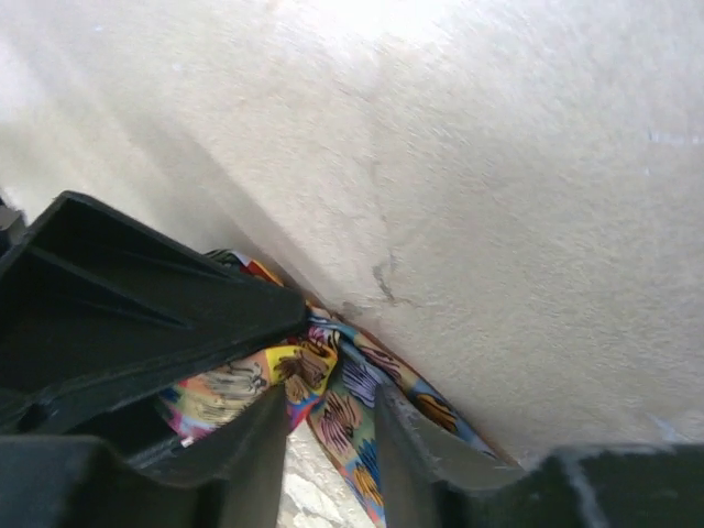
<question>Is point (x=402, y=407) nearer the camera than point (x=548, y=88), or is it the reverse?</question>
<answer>point (x=548, y=88)</answer>
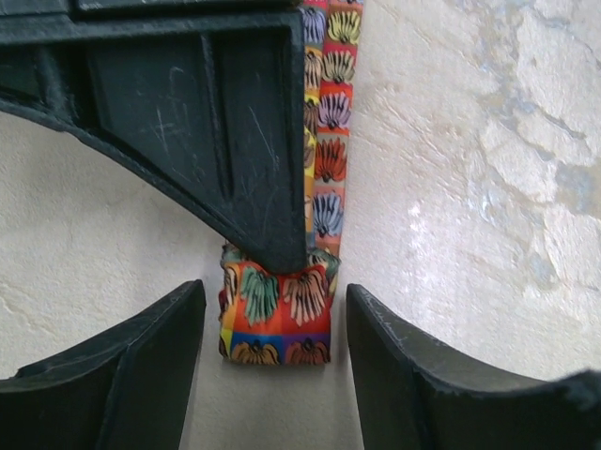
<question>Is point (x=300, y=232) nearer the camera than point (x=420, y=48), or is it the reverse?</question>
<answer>point (x=300, y=232)</answer>
